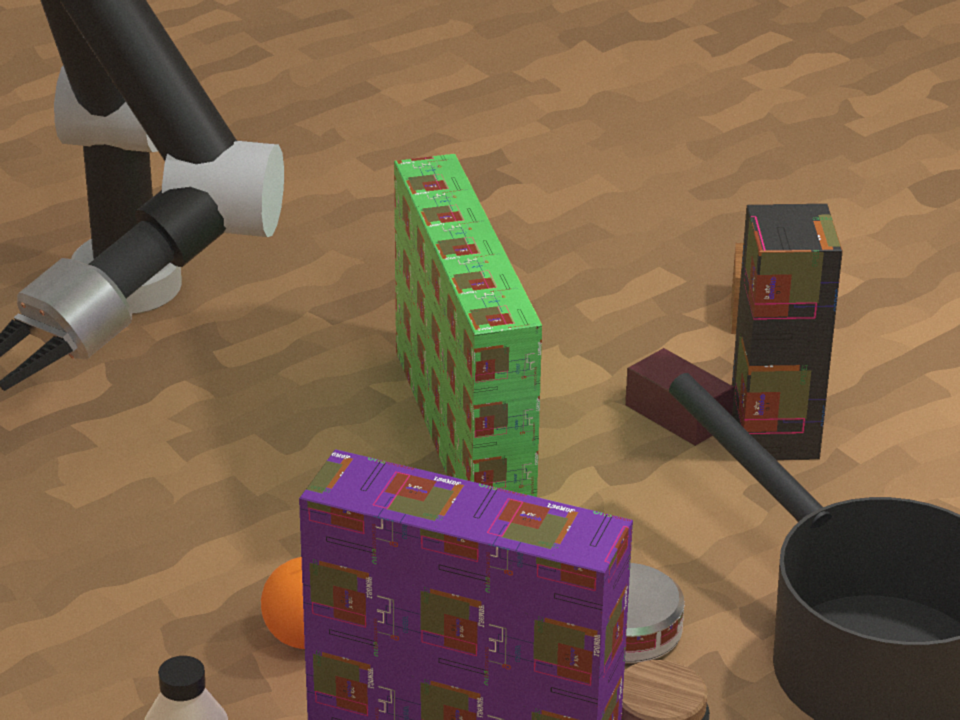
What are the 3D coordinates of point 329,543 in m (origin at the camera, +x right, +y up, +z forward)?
(-0.096, -0.117, 1.561)

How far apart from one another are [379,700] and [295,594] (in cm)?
19.9

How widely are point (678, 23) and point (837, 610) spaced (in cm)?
101.7

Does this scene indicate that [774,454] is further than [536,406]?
Yes

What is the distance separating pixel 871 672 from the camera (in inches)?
67.89

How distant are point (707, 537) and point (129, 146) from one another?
2.011ft

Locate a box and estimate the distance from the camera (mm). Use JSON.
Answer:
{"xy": [786, 326], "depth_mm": 1966}

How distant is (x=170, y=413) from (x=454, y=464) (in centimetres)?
26.9

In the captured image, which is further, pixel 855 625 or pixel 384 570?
pixel 855 625

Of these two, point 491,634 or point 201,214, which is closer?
point 491,634

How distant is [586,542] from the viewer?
151.4cm

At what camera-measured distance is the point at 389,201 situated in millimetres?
2389

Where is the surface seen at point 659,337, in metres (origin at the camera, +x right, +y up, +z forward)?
(0.161, 0.020, 2.194)

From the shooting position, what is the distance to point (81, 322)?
188.0 cm

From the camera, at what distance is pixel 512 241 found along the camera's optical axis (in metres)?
2.33

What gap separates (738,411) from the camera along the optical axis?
2.05m

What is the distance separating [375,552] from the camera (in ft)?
5.09

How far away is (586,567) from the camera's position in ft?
4.90
